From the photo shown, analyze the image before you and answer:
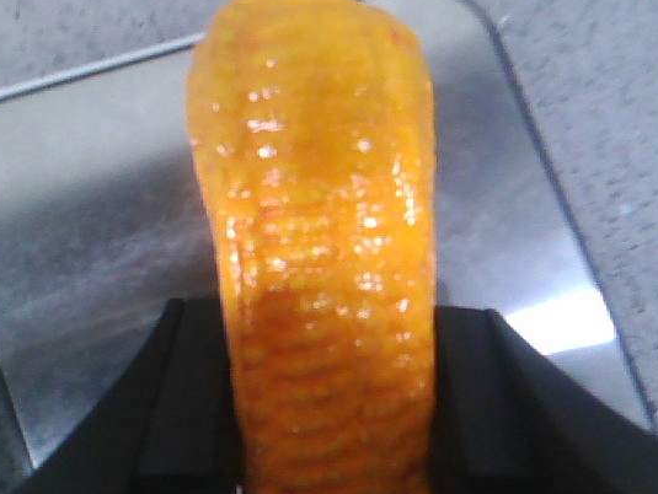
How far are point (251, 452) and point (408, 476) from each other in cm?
2.5

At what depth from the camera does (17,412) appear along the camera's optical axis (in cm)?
14.9

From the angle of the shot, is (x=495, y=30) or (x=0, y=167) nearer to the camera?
(x=0, y=167)

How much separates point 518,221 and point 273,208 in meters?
0.095

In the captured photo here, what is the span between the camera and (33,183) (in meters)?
0.152

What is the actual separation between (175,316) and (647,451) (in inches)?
2.89

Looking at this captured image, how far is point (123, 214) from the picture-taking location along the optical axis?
15.1 centimetres

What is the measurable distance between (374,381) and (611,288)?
0.119 metres

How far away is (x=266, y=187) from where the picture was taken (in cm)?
8.9

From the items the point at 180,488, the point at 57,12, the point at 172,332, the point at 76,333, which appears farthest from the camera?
the point at 57,12

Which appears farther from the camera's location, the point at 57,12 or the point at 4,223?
the point at 57,12

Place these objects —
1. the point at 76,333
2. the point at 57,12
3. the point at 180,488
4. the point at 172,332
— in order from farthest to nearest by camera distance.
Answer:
the point at 57,12 > the point at 76,333 > the point at 172,332 > the point at 180,488

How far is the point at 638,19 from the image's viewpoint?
208 millimetres

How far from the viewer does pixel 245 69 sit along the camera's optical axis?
3.45 inches

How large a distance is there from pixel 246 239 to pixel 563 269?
0.106m

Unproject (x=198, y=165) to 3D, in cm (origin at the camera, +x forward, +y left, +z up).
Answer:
(9.4, 2.0, 1.3)

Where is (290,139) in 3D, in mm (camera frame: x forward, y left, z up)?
(87, 6, 16)

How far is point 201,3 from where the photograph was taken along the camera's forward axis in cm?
17.9

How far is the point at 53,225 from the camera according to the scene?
5.92 inches

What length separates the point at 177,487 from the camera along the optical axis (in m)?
0.079

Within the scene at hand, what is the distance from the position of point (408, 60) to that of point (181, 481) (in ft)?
0.227

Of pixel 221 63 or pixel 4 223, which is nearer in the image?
pixel 221 63

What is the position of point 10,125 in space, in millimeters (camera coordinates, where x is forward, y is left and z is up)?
(154, 81, 31)
